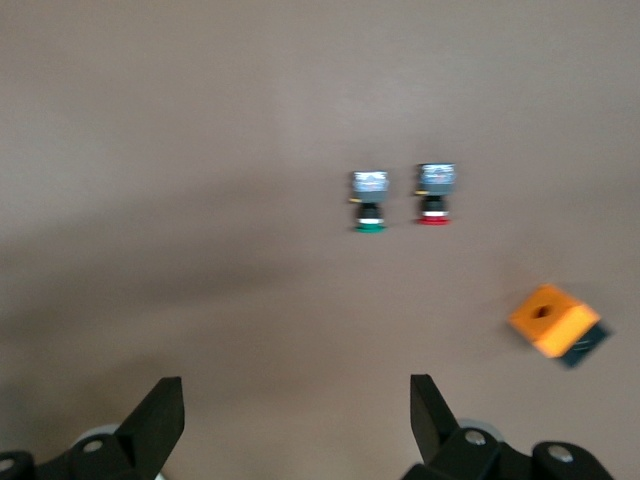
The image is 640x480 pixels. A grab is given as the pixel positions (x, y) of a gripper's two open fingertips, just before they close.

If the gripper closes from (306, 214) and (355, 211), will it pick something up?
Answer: No

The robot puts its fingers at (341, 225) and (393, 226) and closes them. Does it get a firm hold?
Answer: Yes

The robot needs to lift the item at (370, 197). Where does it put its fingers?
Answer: [[343, 199], [388, 201]]

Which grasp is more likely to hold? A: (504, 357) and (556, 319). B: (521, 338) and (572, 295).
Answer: B

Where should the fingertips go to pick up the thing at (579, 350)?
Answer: [[543, 356], [582, 301]]

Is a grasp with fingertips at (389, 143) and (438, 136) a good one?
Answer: No

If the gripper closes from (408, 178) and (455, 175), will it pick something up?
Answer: Yes

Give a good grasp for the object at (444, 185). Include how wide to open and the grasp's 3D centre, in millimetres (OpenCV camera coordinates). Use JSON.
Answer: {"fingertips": [[410, 179], [454, 176]], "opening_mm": 58, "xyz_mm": [142, -82, 498]}

